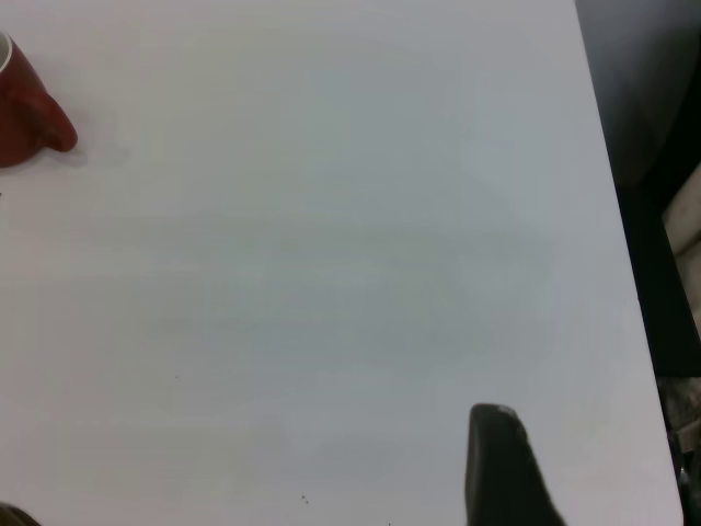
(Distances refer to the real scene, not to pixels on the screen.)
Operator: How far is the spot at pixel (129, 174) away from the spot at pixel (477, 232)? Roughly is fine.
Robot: Best guess: 0.30 metres.
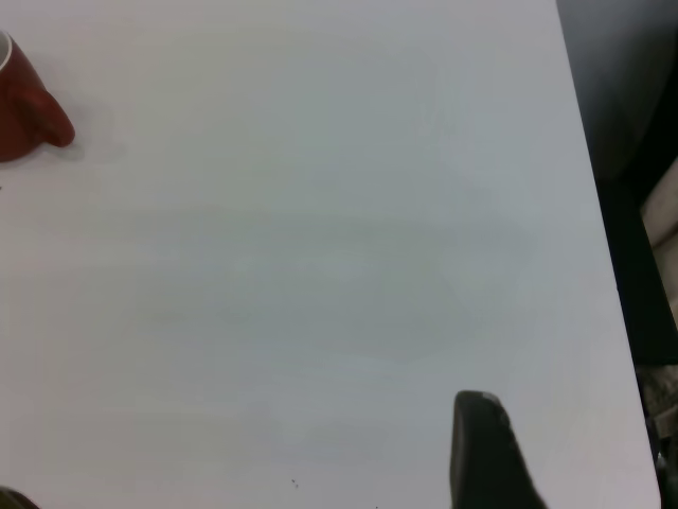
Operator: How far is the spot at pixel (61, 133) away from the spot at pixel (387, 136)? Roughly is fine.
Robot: Best guess: 0.28 metres.
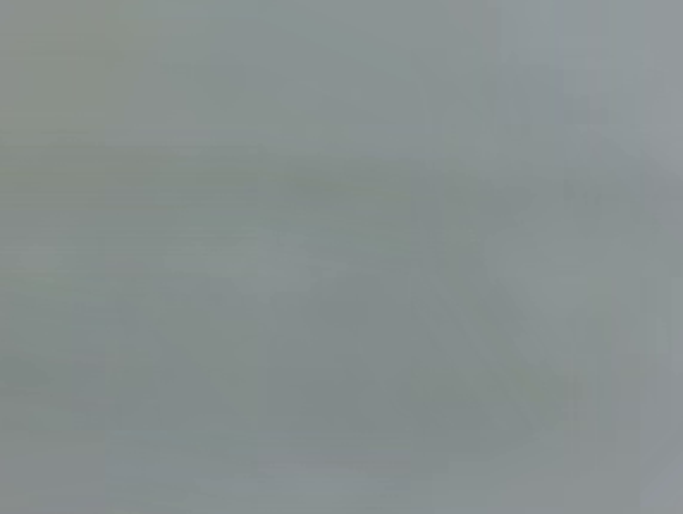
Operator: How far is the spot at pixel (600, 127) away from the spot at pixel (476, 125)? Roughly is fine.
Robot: Best guess: 0.05 metres.
